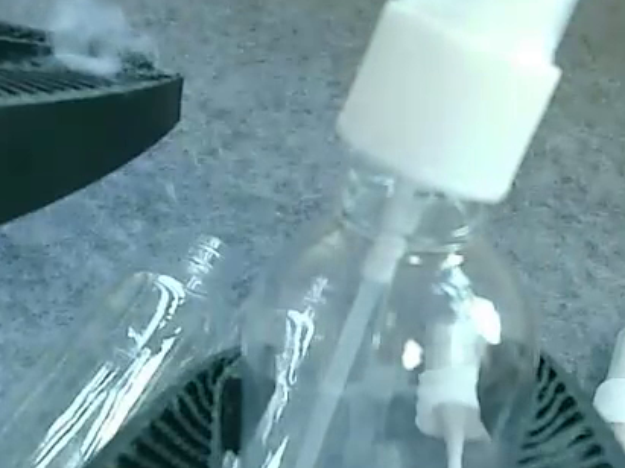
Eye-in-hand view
closer to camera: the spot at (84, 108) or the spot at (412, 322)? Format: JSON Answer: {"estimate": "spot at (412, 322)"}
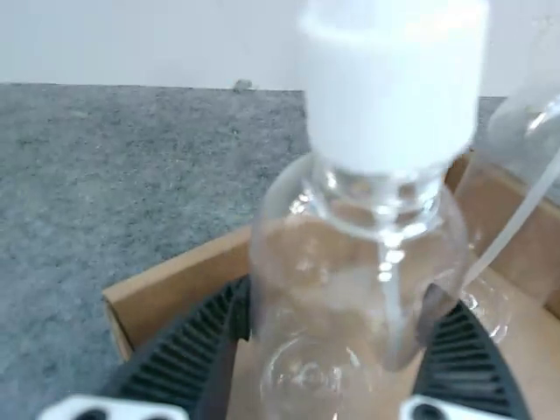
closer to camera: the box wall near (167, 290) or the spot at (521, 236)? Format: JSON Answer: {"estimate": "box wall near (167, 290)"}
